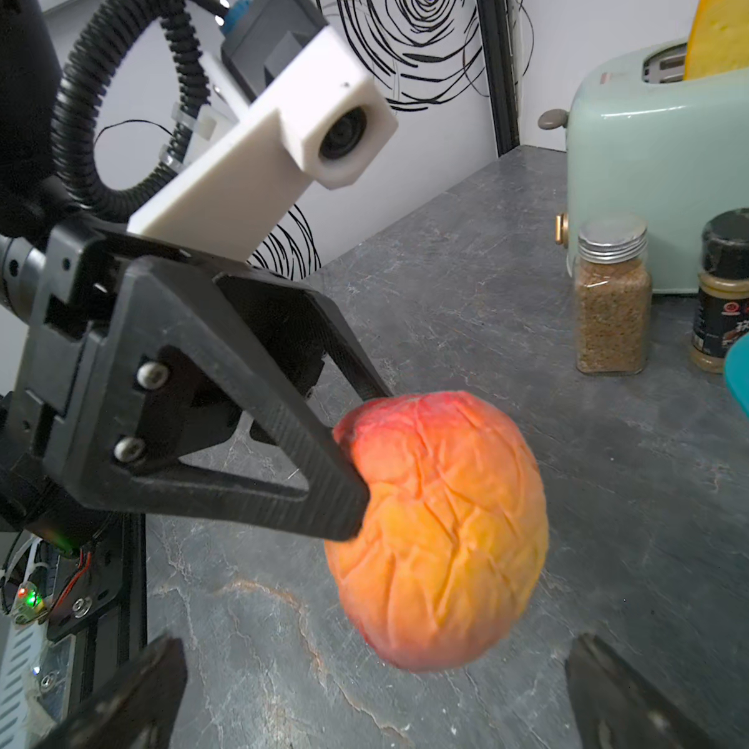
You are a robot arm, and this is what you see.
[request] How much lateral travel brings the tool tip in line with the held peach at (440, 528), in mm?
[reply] right: 14mm
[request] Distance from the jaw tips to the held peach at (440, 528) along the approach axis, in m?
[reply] 0.008m
